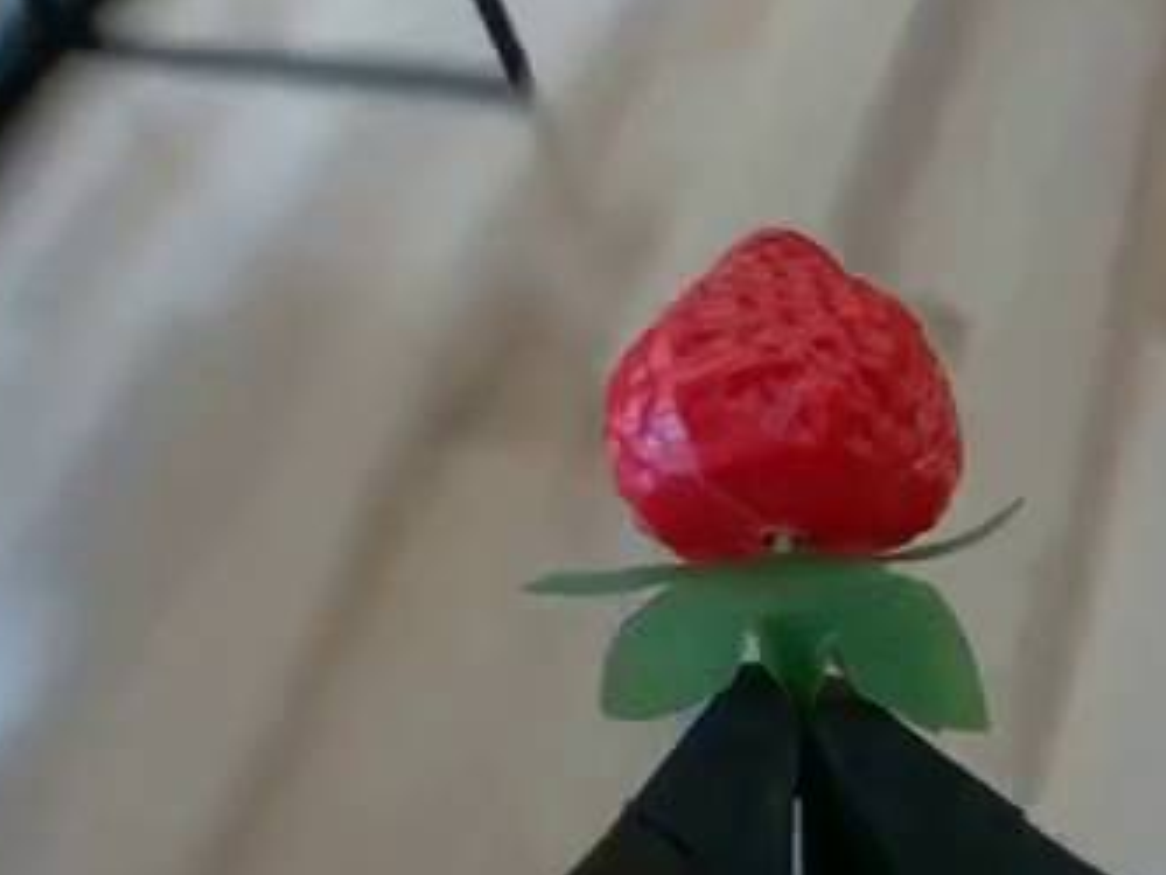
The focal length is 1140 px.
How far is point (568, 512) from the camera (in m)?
0.284
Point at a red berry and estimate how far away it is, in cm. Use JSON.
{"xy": [782, 404], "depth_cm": 9.3}
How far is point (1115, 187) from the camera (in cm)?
29.5
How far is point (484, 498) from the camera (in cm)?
29.1
